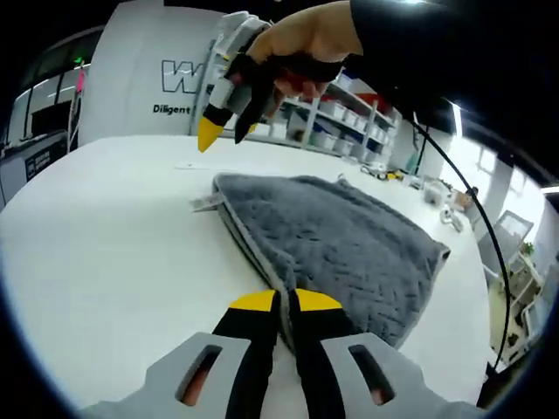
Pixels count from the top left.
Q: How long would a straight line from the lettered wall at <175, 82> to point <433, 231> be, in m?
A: 3.070 m
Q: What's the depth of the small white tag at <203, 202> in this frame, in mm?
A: 241 mm
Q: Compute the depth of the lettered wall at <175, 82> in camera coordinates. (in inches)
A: 72.3 in
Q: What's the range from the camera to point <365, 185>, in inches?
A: 26.5 in
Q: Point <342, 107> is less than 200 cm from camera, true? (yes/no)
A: no
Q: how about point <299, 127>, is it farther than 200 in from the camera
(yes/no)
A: no
